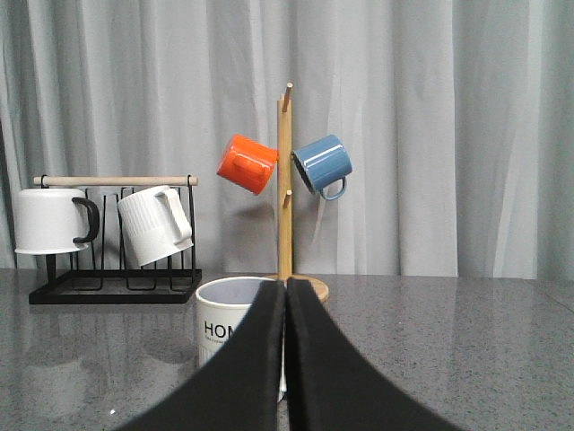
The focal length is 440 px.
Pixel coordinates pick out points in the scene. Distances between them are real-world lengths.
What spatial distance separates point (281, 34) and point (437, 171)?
1.155 feet

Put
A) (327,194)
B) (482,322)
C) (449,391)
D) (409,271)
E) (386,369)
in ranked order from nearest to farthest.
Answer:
(449,391)
(386,369)
(482,322)
(327,194)
(409,271)

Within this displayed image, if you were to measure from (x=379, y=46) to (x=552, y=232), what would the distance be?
43.1 centimetres

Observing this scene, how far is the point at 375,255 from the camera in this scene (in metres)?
0.792

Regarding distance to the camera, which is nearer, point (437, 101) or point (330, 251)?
point (437, 101)

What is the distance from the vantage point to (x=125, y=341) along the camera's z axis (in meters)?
0.518

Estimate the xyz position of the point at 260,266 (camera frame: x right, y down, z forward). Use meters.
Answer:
(-0.043, 0.112, 0.810)

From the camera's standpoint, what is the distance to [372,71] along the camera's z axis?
0.751 metres

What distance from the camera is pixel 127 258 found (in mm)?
685

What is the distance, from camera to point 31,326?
0.551 meters

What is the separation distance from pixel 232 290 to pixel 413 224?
1.399 ft

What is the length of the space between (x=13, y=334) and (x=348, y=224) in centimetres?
51.4

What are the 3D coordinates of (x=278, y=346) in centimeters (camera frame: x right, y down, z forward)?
(-0.1, 2.6, 8.2)

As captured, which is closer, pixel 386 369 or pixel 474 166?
pixel 386 369

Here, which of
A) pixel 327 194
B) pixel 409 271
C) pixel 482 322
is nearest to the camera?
pixel 482 322

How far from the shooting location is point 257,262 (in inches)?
31.88

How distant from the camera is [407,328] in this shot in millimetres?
554

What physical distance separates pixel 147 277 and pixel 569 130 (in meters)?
0.732

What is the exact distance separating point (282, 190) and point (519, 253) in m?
0.421

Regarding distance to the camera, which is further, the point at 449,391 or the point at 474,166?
the point at 474,166

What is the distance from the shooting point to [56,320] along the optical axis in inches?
22.49

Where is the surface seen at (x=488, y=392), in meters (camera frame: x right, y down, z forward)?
(0.188, 0.172, 0.409)

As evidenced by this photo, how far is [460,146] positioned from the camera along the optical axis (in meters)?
0.751
